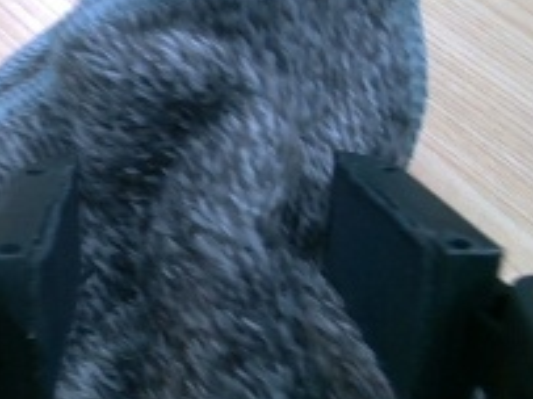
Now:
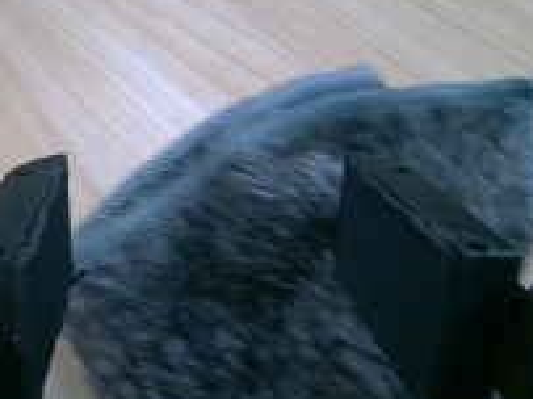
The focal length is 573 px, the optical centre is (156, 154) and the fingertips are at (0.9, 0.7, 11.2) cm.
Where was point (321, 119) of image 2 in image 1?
out of view
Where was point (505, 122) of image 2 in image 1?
out of view
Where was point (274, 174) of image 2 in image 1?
[121, 52]
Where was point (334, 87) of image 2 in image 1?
out of view
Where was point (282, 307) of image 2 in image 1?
[149, 203]
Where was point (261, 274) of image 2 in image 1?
[121, 168]
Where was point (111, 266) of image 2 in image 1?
out of view
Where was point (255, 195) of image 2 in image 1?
[104, 77]
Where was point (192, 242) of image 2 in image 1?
[49, 141]
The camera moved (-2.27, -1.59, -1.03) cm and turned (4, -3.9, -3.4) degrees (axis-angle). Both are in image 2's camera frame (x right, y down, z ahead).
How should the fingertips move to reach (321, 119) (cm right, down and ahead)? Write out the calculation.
In image 1: out of view, so can't triangulate
Depth ≈ 12.8 cm
Right of the camera = (x - centre x) · depth / focal length = (321 - 156) · 12.8 / 573 = 3.7 cm
Down from the camera = (y - centre y) · depth / focal length = (119 - 154) · 12.8 / 573 = -0.8 cm
Offset = (right, down, depth) - fingertips = (3.7, -0.8, 12.8) - (0.9, 0.7, 11.2) = (2.8, -1.5, 1.6) cm
Is that point where the fingertips would close? no
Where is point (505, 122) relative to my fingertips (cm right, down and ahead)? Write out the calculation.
In image 1: out of view, so can't triangulate
Depth ≈ 14.3 cm
Right of the camera = (x - centre x) · depth / focal length = (505 - 156) · 14.3 / 573 = 8.7 cm
Down from the camera = (y - centre y) · depth / focal length = (122 - 154) · 14.3 / 573 = -0.8 cm
Offset = (right, down, depth) - fingertips = (8.7, -0.8, 14.3) - (0.9, 0.7, 11.2) = (7.8, -1.5, 3.1) cm
Is that point where the fingertips would close? no
